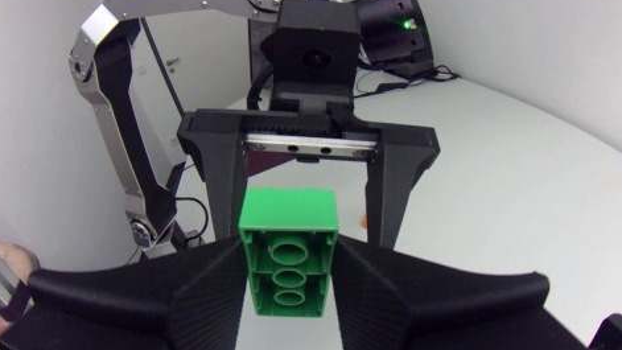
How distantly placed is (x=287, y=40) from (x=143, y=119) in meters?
2.883

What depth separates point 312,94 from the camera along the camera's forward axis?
170 mm

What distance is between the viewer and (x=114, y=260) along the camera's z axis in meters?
1.544

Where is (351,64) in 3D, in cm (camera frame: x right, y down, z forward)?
(2.3, -6.1, 15.7)

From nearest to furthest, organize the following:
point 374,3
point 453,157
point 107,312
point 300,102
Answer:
1. point 107,312
2. point 300,102
3. point 374,3
4. point 453,157

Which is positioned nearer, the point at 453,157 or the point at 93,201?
the point at 453,157

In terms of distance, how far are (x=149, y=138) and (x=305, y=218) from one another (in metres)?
2.923

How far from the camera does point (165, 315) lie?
0.041 metres

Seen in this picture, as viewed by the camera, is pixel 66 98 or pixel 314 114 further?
pixel 66 98

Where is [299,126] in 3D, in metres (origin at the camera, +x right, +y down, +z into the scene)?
(-0.007, -0.029, 0.174)

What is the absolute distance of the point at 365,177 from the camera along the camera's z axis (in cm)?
61.3

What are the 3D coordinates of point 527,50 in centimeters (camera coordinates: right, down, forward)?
(56.2, -30.6, 57.4)

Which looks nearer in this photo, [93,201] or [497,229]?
[497,229]

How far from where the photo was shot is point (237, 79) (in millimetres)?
2711

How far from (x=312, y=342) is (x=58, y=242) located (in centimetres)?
150.7

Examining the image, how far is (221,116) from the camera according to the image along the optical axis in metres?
0.165

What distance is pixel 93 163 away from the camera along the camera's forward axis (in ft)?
5.266

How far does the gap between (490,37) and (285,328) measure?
87.2 cm

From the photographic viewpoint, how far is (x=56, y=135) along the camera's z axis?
1.268 metres

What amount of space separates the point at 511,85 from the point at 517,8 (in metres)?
0.231

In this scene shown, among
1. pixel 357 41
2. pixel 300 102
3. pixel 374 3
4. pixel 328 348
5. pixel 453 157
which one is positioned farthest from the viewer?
pixel 453 157

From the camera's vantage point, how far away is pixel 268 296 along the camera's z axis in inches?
5.08

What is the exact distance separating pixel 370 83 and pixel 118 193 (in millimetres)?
1825
